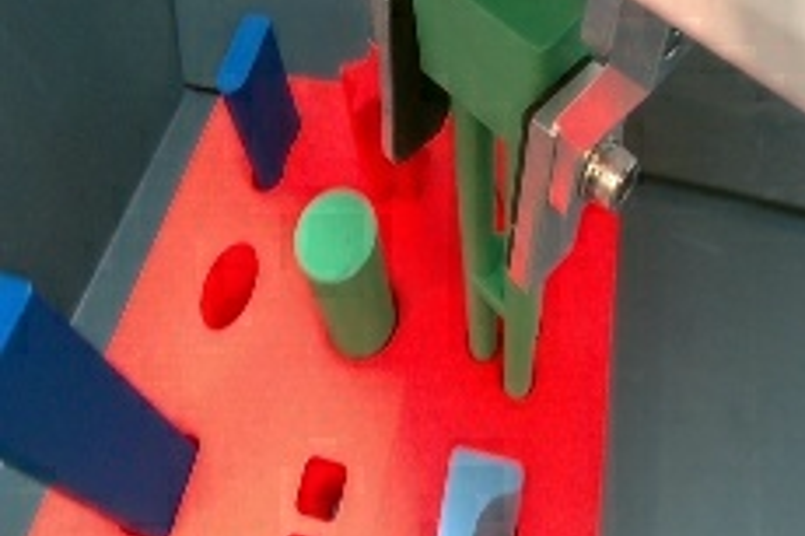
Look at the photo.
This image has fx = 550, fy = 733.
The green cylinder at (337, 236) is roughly 3.0 cm across.
